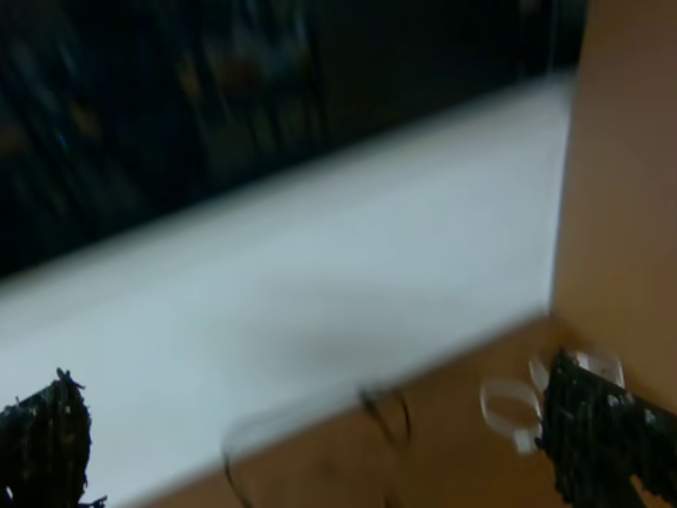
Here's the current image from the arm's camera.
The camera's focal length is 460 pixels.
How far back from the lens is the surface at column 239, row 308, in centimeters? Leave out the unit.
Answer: 56.1
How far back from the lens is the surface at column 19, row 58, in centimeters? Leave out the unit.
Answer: 44.7
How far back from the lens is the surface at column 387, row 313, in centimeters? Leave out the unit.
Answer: 67.2
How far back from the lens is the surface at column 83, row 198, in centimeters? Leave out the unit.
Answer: 51.3
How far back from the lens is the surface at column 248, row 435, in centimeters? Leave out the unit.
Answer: 67.1
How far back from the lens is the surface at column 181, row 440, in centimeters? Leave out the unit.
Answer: 62.2
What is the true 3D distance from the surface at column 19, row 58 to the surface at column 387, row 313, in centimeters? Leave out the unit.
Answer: 54.4
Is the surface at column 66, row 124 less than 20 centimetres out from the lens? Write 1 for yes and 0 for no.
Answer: 0
